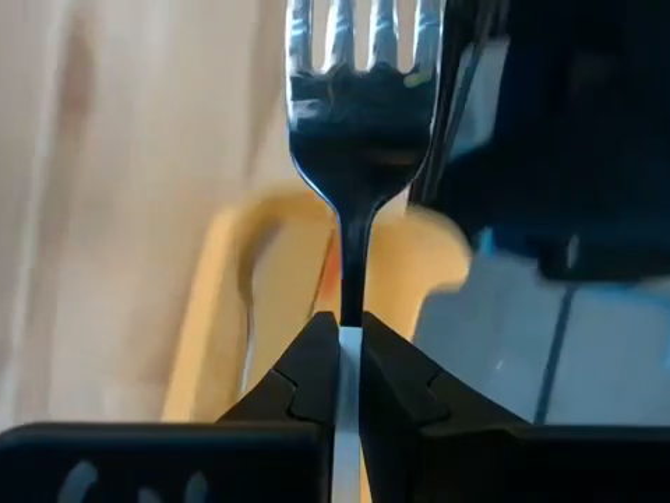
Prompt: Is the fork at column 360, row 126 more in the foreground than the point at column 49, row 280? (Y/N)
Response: Y.

